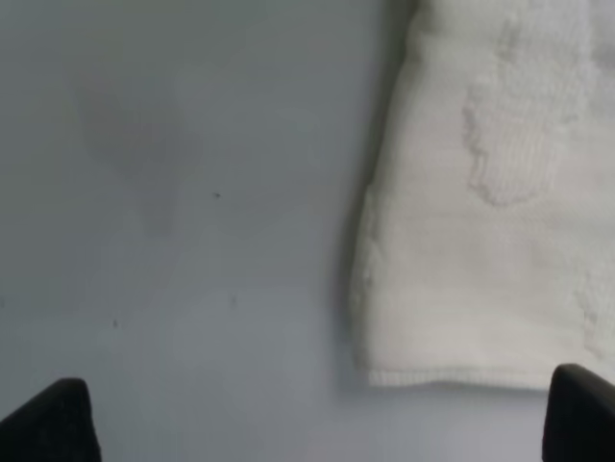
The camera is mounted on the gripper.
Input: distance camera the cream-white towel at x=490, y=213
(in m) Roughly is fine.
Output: 0.16 m
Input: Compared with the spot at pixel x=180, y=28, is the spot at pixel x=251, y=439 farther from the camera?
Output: Yep
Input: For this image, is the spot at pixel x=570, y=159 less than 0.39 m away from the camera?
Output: Yep
